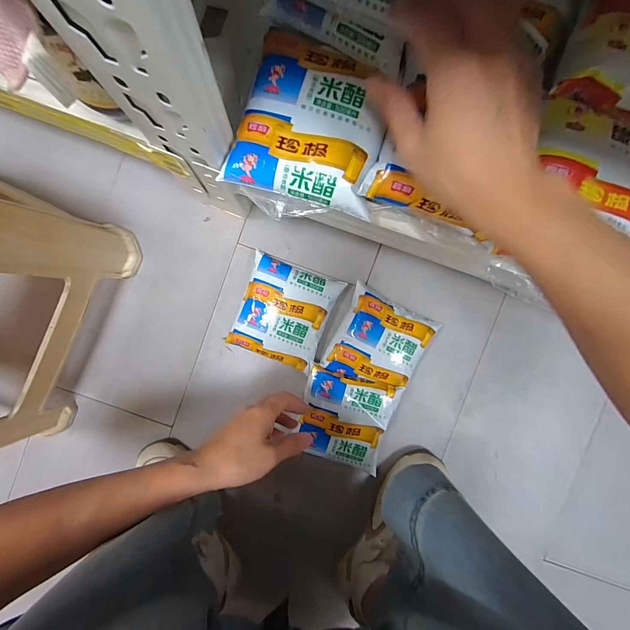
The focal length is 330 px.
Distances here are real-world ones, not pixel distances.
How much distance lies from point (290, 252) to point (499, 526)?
0.52 m

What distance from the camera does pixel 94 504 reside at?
25.6 centimetres

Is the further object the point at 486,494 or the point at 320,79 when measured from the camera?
the point at 486,494

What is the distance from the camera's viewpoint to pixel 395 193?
0.991 ft

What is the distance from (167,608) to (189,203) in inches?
18.00

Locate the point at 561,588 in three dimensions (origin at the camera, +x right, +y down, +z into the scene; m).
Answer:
(0.368, 0.412, 0.548)

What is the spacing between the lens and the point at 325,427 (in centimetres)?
48.1

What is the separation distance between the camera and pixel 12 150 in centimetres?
47.6

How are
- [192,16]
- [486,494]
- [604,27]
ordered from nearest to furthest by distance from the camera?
1. [192,16]
2. [604,27]
3. [486,494]

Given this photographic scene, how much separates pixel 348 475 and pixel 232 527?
0.18m

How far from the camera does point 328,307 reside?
1.585 feet

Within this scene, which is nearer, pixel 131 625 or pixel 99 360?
pixel 131 625

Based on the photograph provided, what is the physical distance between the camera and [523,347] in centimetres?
52.9

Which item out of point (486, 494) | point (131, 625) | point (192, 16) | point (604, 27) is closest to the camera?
point (192, 16)

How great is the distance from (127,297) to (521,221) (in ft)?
1.61

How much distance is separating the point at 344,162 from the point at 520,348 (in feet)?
1.34

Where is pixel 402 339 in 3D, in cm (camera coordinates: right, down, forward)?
(12.1, 3.5, 48.7)

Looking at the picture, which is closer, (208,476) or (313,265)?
(208,476)

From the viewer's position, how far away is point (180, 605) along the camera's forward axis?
258mm

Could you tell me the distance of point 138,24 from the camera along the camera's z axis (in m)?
0.15

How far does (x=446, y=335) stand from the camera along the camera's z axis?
527mm

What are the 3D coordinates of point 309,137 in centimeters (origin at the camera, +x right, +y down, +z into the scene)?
(-0.6, -15.2, 28.5)

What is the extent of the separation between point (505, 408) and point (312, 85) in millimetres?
516
